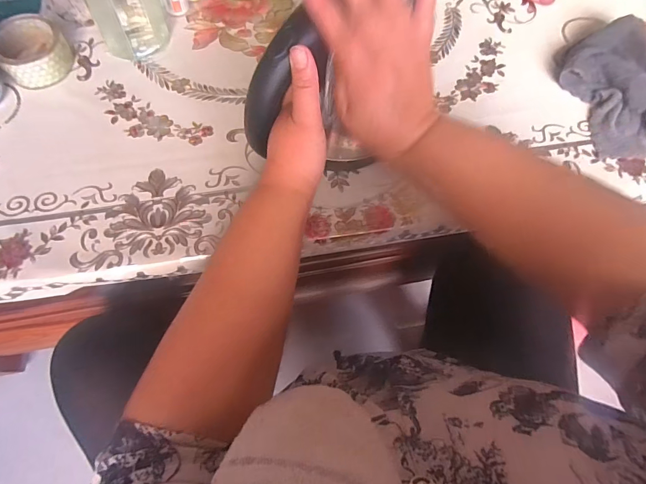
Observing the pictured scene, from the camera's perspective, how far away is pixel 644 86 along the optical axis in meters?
0.502

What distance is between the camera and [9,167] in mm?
391

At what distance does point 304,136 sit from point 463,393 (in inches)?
8.50

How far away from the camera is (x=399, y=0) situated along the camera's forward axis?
27.2 cm

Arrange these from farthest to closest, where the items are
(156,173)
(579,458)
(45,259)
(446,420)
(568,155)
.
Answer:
(568,155) → (156,173) → (45,259) → (446,420) → (579,458)

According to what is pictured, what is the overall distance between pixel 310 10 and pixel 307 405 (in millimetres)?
271

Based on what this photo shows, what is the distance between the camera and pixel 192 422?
0.807 ft

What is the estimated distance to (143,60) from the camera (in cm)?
46.8

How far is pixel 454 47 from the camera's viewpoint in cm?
53.6

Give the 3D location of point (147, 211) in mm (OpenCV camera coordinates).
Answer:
(-196, -34, 392)

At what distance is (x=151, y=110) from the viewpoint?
0.443 meters

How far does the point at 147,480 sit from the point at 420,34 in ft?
1.180

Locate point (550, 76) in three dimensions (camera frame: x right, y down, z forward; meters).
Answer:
(0.306, -0.228, 0.533)

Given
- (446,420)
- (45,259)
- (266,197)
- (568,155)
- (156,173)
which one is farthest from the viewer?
(568,155)

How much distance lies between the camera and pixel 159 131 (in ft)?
1.421

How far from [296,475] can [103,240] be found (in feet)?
1.024

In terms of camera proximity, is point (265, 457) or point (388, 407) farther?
point (388, 407)

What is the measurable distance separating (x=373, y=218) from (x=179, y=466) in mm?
290

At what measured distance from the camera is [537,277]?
31.4 centimetres

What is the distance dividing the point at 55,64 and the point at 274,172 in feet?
1.182

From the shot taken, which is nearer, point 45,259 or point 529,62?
point 45,259

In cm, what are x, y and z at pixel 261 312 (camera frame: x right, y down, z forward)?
(-5.0, 5.4, 28.7)

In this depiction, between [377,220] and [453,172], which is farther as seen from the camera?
[377,220]
